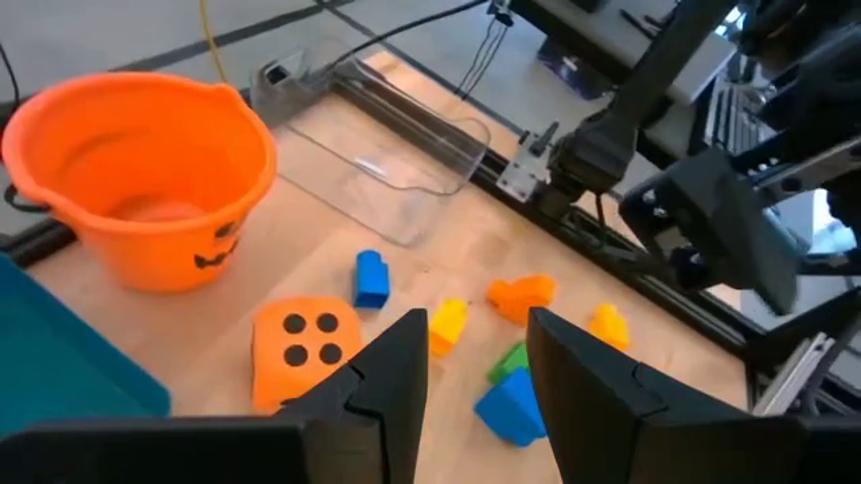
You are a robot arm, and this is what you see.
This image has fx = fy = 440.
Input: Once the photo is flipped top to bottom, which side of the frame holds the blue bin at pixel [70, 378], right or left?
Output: Left.
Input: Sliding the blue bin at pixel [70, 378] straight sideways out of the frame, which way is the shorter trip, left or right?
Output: Left.
